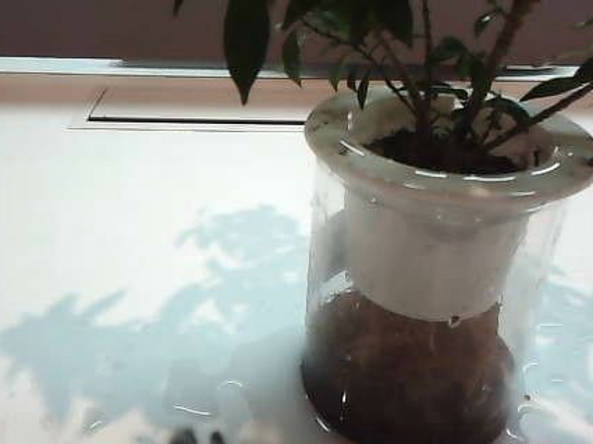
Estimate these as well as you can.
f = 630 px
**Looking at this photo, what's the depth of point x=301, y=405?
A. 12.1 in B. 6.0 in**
A

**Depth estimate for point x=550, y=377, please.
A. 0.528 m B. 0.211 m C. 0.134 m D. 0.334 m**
D

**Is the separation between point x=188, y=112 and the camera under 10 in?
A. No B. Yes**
A

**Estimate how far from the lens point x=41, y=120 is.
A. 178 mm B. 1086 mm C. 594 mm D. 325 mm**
C

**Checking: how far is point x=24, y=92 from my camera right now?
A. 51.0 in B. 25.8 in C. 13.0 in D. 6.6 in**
B

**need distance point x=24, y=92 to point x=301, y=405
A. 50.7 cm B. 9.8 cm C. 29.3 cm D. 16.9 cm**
A

